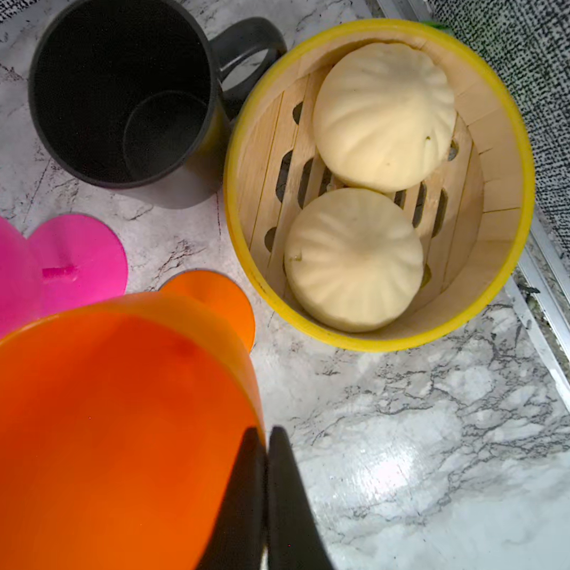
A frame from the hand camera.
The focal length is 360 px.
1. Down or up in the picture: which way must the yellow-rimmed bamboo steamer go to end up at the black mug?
Up
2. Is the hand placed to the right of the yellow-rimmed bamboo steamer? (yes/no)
No
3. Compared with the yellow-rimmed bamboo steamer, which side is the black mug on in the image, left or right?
Left
